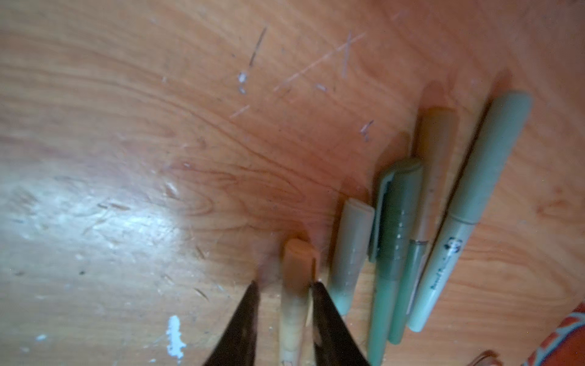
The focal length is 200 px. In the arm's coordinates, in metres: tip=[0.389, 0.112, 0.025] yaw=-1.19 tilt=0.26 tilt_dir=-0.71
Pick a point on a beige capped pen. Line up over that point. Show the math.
Beige capped pen: pixel (295, 269)
Where the gripper would land: (283, 294)
Error right in the picture ≈ 0.005 m
Error up in the picture ≈ 0.014 m
Picture right, in the arm's axes = (cos(yaw), sin(yaw)) = (cos(-1.19), sin(-1.19)) = (0.372, -0.928)
Picture up, in the arm's axes = (-sin(yaw), cos(yaw)) = (0.928, 0.372)
Move = error right * picture right + error up * picture up = 0.005 * (0.372, -0.928) + 0.014 * (0.928, 0.372) = (0.015, 0.001) m
Goal = tip + move = (0.389, 0.112) + (0.015, 0.001) = (0.404, 0.113) m
Distance to move = sqrt(0.015^2 + 0.001^2) = 0.015 m
Lined up to begin with (within 0.02 m)? 0.015 < 0.02, so yes
